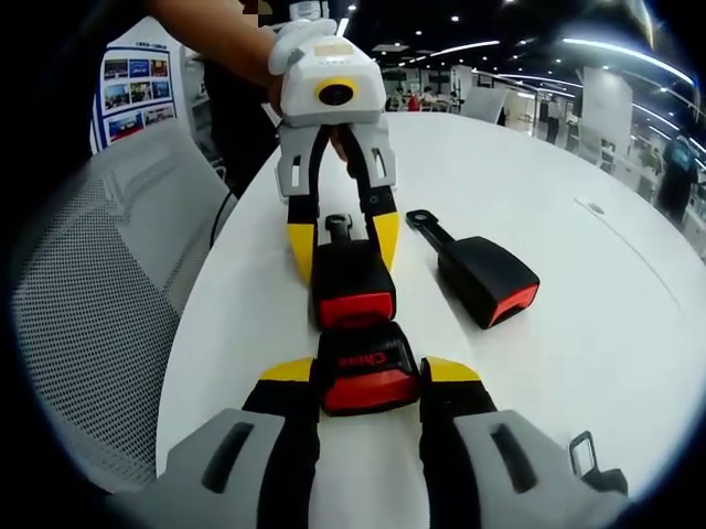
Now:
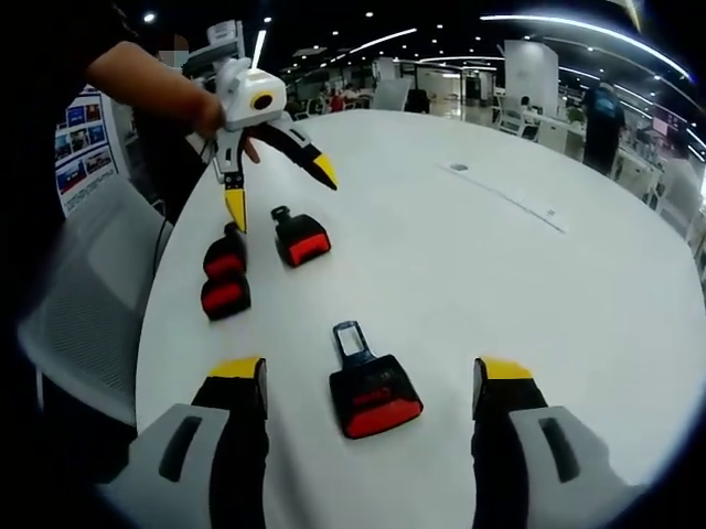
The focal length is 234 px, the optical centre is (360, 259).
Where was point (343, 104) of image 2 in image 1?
[420, 106]
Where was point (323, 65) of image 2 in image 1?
[402, 64]
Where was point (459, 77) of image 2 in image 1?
[534, 98]
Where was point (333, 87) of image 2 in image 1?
[409, 88]
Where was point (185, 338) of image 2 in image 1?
hidden
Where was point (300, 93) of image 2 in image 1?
hidden
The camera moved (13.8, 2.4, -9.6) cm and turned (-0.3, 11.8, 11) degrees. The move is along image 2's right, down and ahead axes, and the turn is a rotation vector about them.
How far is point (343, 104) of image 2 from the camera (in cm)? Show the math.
Match in image 1: (420, 106)
Lens distortion: too large to triangulate
Depth ≈ 430.8 cm
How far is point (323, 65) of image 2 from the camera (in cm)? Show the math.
Match in image 1: (402, 64)
Lens distortion: too large to triangulate
Depth ≈ 455.7 cm
